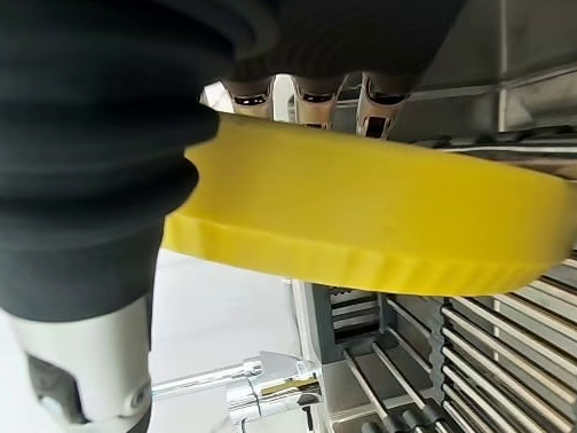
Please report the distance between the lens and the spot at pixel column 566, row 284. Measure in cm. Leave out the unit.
16.4
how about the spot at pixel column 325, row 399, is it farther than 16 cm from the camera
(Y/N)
Y
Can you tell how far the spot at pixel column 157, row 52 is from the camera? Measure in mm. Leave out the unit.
48
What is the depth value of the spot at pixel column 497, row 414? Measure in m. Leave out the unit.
0.219
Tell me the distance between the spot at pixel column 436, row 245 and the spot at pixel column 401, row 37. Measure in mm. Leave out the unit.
55
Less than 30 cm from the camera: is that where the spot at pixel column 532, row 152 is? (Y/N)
Y
